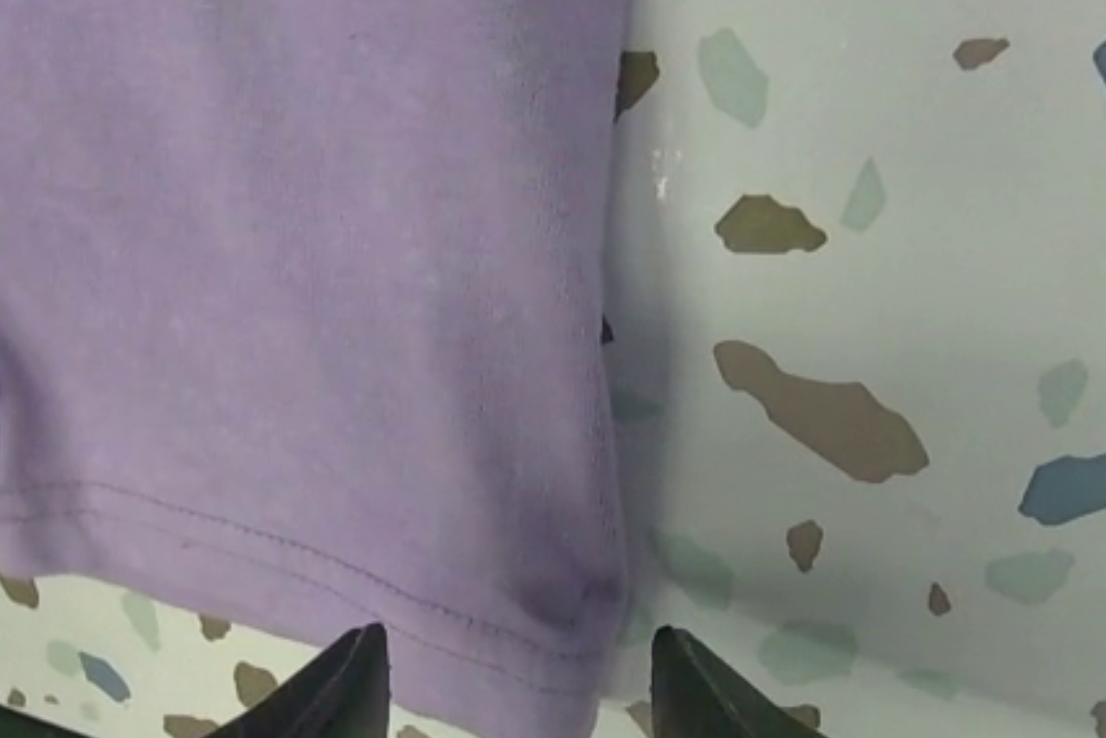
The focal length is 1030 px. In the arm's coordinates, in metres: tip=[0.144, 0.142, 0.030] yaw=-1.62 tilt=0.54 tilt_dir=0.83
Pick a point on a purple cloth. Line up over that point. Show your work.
Purple cloth: at (138, 232)
Where the gripper would land: (556, 592)
Offset right in the image ≈ -0.075 m
Offset up in the image ≈ 0.048 m
Image right, in the arm's axes = (cos(yaw), sin(yaw)) = (cos(-1.62), sin(-1.62)) = (-0.049, -0.999)
Image up, in the arm's axes = (-sin(yaw), cos(yaw)) = (0.999, -0.049)
Move = offset right × image right + offset up × image up = -0.075 × (-0.049, -0.999) + 0.048 × (0.999, -0.049) = (0.052, 0.073) m
Target = tip + move = (0.144, 0.142) + (0.052, 0.073) = (0.196, 0.215) m
Distance to move = √(0.052² + 0.073²) = 0.090 m
Already lined up (within 0.02 m)? 0.090 ≥ 0.02, so no
